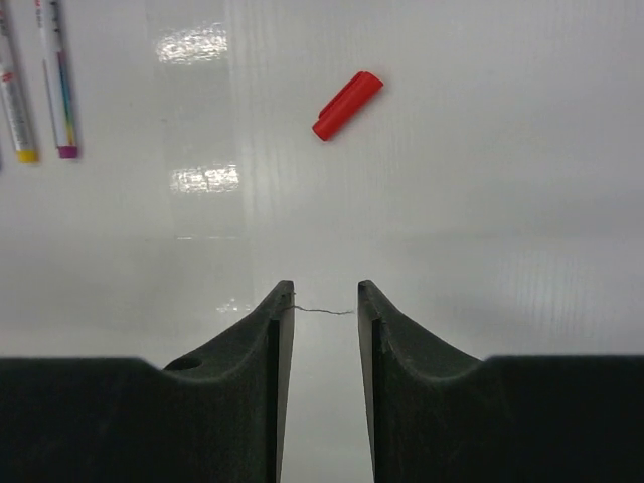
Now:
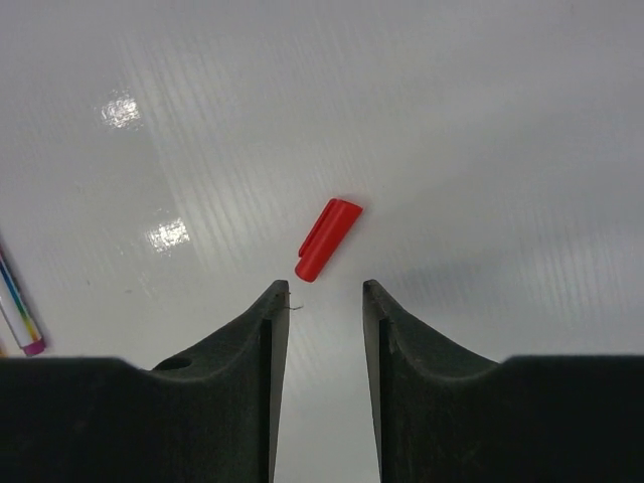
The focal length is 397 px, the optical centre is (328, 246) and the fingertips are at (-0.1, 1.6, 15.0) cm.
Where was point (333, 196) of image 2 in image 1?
[361, 70]
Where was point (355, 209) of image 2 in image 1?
[376, 83]
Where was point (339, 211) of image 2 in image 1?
[362, 83]
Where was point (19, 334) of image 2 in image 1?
[59, 133]
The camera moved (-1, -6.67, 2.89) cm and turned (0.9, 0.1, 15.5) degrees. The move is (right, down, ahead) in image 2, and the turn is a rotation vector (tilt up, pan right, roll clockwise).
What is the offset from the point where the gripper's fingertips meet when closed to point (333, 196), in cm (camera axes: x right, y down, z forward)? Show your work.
In image 1: (361, 70)
Lens distortion: small
With the camera's turn undone = (361, 70) rotated by (-0.9, -0.1, -15.5) degrees = (313, 75)
Disparity in y = 75 - 196 = -121 px
Pixels from centre = 75 - 246 = -171 px
Depth = (focal length × move down - pixels from centre × move ahead) / disparity = (397 × (-6.67) - (-171) × 2.89) / (-121) = (-2647.99 - (-494.19)) / (-121) = -2153.8 / (-121) = 17.8 cm
Right of the camera = (x - centre x) × depth / focal length = (333 - 328) × 17.8 / 397 = 0.2 cm
Down from the camera = (y - centre y) × depth / focal length = (196 - 246) × 17.8 / 397 = -2.2 cm
From the fingertips = (right, down, depth) - fingertips = (0.2, -2.2, 17.8) - (-0.1, 1.6, 15.0) = (0.3, -3.8, 2.8) cm
Would closing now pinch that exact spot? no
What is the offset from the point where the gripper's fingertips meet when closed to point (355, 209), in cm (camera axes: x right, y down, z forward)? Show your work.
In image 1: (376, 83)
Lens distortion: small
With the camera's turn undone = (376, 83) rotated by (-0.9, -0.1, -15.5) degrees = (331, 83)
Disparity in y = 83 - 209 = -126 px
Pixels from centre = 83 - 246 = -163 px
Depth = (focal length × move down - pixels from centre × move ahead) / disparity = (397 × (-6.67) - (-163) × 2.89) / (-126) = (-2647.99 - (-471.07)) / (-126) = -2176.92 / (-126) = 17.3 cm
Right of the camera = (x - centre x) × depth / focal length = (355 - 328) × 17.3 / 397 = 1.2 cm
Down from the camera = (y - centre y) × depth / focal length = (209 - 246) × 17.3 / 397 = -1.6 cm
From the fingertips = (right, down, depth) - fingertips = (1.2, -1.6, 17.3) - (-0.1, 1.6, 15.0) = (1.3, -3.2, 2.3) cm
Would closing now pinch that exact spot? no
